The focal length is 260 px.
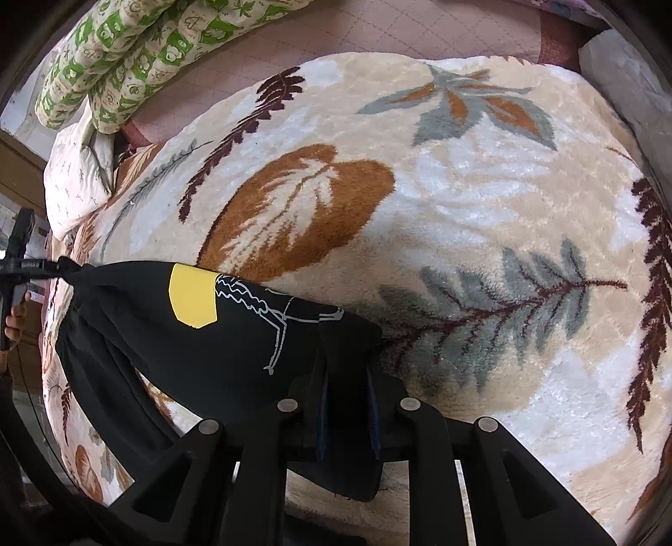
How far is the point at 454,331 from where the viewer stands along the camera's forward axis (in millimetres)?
113

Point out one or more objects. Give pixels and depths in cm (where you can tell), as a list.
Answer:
- green patterned quilt (126,55)
- leaf-patterned blanket (462,177): 13.4 cm

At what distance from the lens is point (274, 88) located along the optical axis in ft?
0.757

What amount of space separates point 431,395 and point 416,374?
13 millimetres

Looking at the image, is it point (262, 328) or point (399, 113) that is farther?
point (399, 113)

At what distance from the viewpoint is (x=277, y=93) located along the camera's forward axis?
228mm

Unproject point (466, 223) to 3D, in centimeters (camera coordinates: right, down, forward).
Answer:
(6.7, -3.5, 12.5)

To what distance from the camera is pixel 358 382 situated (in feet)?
0.362

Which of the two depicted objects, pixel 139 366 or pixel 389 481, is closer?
pixel 389 481

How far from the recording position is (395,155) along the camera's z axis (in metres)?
0.154

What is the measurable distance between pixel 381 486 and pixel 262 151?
25.9 cm

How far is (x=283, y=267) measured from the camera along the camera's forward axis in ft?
0.506

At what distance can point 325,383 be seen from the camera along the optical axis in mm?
94

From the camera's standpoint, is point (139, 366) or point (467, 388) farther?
point (139, 366)

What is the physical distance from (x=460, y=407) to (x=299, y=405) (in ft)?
0.250

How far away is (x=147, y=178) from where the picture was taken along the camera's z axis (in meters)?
0.279

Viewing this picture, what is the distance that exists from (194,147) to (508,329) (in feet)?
1.207

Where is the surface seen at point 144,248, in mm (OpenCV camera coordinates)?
(-218, -44, 219)
